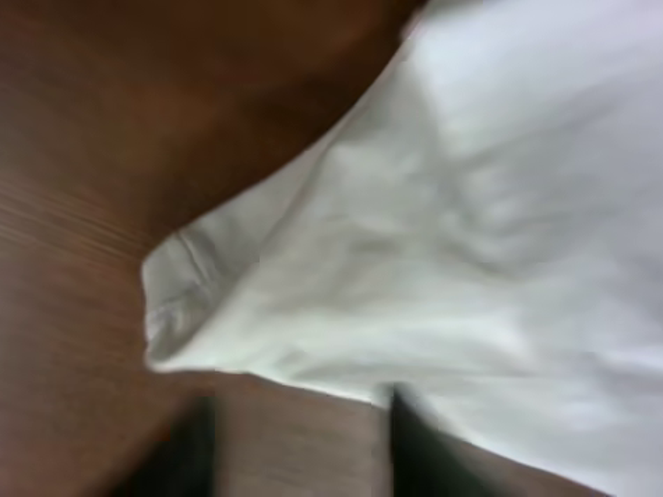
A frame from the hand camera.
Would moving the gripper 2 inches in its pointing direction leave it still before the white cloth seen at (489, 254)? Reply YES or NO. -> YES
Is the white cloth seen at (489, 254) on the left or right of the gripper as seen in the photo? -> right
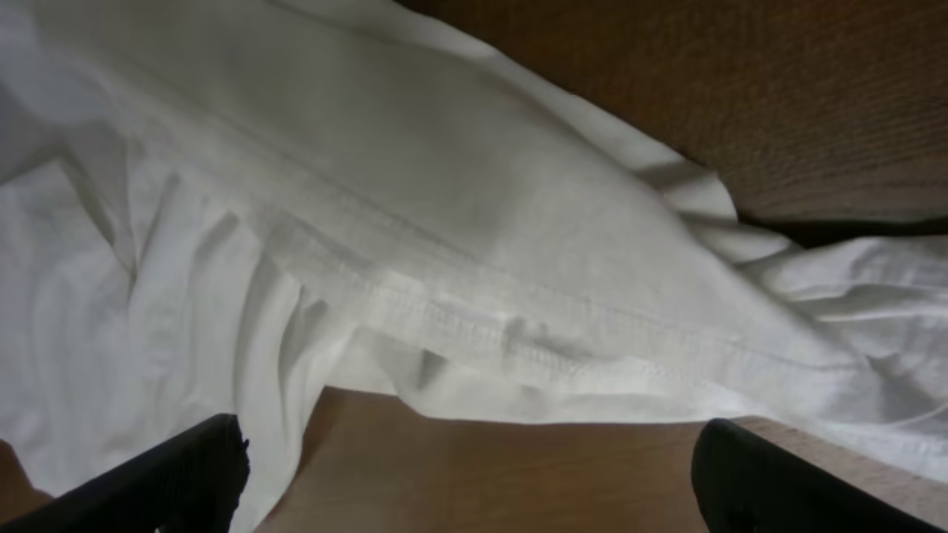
Would moving the gripper 2.2 inches in its pointing direction leave it still before the white cloth seen at (360, 216)? Reply YES or NO. -> YES
Is the white cloth seen at (360, 216) on the left or right of the gripper as seen in the photo? -> left
